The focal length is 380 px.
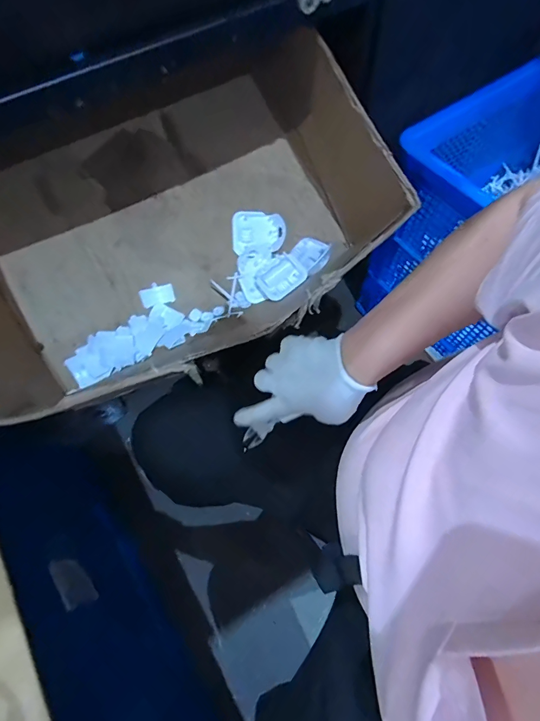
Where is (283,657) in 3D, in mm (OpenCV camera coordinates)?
(26, 578, 742)

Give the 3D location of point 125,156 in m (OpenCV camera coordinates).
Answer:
(-0.261, -0.369, 0.689)

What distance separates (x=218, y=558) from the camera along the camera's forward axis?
2.768 feet

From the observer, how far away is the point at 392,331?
355 mm

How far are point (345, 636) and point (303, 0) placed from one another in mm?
730

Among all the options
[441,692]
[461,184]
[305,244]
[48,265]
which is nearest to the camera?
[441,692]

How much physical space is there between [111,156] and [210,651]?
0.959 meters

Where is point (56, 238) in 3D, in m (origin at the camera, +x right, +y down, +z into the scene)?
(-0.393, -0.224, 0.701)

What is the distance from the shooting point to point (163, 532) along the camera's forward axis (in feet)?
2.804

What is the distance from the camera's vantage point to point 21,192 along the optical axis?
0.660 metres

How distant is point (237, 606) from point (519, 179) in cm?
113.8

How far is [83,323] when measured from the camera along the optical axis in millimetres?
720

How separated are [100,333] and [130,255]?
0.529 ft

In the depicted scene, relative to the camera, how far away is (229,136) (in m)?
0.770

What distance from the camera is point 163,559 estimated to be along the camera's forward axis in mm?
825

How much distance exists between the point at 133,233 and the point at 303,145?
38.8 centimetres

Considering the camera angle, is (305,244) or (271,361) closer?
(271,361)

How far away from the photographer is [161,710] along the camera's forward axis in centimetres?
58.9

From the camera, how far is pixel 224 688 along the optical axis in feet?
2.357

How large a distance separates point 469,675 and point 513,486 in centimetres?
10.2

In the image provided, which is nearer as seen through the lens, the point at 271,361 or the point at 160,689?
the point at 271,361

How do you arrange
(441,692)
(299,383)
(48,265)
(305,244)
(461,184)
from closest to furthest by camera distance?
(441,692), (299,383), (461,184), (48,265), (305,244)
